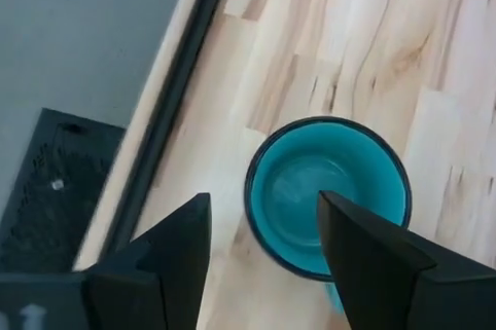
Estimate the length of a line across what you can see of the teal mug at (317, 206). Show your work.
Actual span ≈ 11.1 cm
Edges: (274, 260), (375, 134)
Apparent span = √((375 - 274)² + (260 - 134)²) = 161 px
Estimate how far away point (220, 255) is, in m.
0.318
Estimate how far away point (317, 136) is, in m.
0.260
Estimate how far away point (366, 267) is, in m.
0.074
